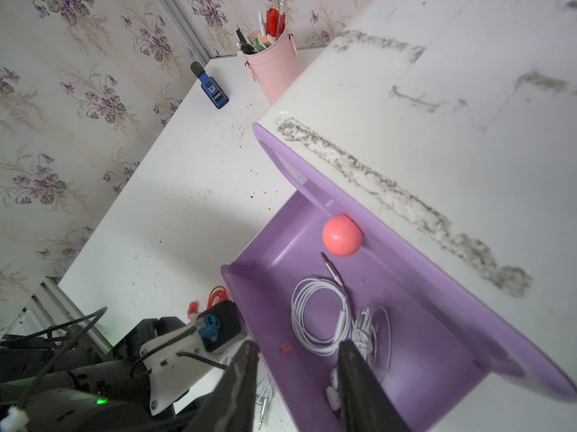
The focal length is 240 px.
deeper object, the spot at x=512, y=321 vs the spot at x=435, y=82:
The spot at x=435, y=82.
deeper object, the spot at x=313, y=120 vs the spot at x=296, y=297:
The spot at x=296, y=297.
deeper object, the spot at x=564, y=165 vs the spot at x=234, y=17:
The spot at x=234, y=17.
measured depth of the spot at x=170, y=77:
727 mm.
point-to-point distance the spot at x=564, y=165–the spot at x=296, y=297:
218 mm.
